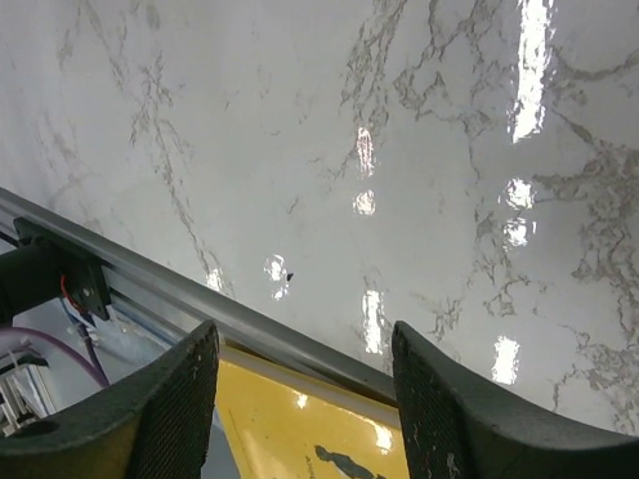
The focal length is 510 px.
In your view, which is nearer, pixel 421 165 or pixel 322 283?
pixel 421 165

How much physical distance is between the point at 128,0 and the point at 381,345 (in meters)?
0.231

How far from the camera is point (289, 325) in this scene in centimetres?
29.1

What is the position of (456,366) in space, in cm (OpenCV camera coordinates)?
(2.9, 2.7, 10.6)

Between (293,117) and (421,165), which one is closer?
(421,165)

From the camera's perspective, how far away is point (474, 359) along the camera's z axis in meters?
0.209

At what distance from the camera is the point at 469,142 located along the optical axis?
6.89 inches

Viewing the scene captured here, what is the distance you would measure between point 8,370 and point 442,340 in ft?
2.690

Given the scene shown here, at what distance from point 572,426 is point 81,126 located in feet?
1.285

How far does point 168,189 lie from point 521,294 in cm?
23.1

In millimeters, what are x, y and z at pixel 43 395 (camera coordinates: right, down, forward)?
(-532, 301, 940)

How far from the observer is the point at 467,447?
0.249ft

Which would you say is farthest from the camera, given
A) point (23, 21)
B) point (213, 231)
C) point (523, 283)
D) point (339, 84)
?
point (23, 21)

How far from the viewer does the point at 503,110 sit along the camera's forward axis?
0.163 metres

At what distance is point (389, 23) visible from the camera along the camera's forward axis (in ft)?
0.587

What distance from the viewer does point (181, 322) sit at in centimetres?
38.8

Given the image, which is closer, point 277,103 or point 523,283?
point 523,283

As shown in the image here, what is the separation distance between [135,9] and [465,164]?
0.206m

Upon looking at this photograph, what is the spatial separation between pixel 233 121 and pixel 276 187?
40mm

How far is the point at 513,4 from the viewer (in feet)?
0.493

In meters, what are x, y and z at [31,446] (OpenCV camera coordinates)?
(-0.037, 0.027, 0.062)

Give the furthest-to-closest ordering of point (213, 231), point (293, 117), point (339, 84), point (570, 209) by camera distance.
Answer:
point (213, 231) → point (293, 117) → point (339, 84) → point (570, 209)

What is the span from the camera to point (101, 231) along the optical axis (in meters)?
0.433
